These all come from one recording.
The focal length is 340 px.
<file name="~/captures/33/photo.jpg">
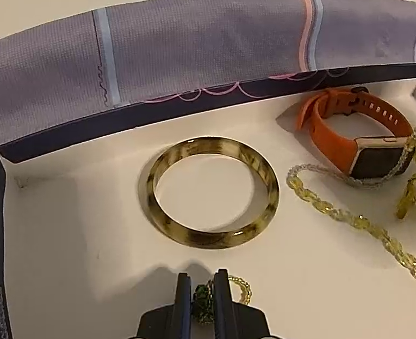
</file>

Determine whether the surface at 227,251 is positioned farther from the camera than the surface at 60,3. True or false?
false

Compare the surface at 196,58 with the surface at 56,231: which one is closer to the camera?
surface at 56,231

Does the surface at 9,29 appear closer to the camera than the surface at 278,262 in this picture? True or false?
false

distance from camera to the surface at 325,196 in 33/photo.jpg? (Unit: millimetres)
160

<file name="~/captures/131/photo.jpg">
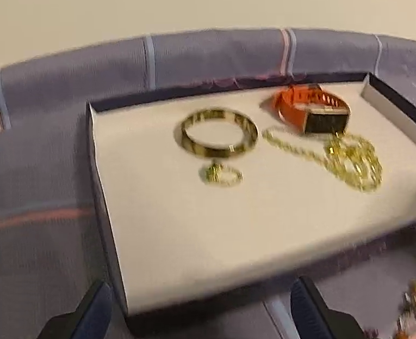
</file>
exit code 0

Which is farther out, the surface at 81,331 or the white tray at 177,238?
white tray at 177,238

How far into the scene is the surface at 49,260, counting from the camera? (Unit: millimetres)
174

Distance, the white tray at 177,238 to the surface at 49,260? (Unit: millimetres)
78

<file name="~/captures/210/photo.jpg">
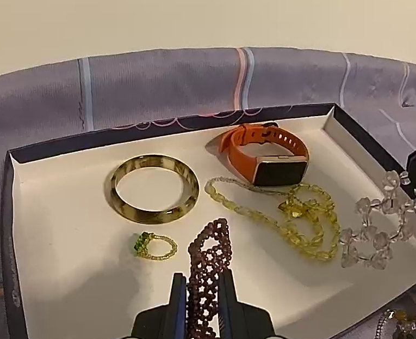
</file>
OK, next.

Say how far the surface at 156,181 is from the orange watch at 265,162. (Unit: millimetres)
80

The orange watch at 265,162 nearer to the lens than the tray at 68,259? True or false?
false

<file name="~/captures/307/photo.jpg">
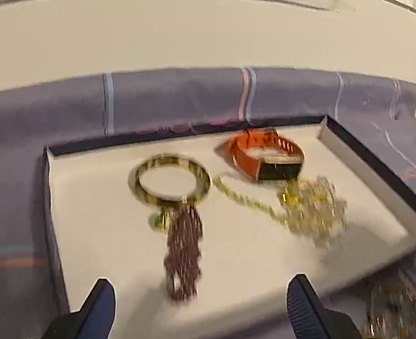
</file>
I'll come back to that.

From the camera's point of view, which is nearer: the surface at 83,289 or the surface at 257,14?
surface at 83,289

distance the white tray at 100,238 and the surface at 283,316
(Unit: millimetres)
132

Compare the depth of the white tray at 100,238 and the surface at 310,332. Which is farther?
white tray at 100,238

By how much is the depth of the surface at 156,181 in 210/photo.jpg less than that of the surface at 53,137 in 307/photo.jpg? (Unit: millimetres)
85

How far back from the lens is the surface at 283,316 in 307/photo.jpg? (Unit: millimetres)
168

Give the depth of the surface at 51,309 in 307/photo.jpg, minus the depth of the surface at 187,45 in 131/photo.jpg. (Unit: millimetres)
-177

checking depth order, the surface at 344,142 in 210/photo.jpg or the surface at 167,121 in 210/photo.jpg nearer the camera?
surface at 167,121 in 210/photo.jpg

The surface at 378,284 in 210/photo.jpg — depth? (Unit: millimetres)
200

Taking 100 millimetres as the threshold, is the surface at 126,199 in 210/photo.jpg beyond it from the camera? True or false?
true

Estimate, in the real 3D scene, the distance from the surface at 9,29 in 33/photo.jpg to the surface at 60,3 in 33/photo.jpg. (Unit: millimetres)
40

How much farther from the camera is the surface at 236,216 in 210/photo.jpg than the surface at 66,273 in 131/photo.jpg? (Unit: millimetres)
58

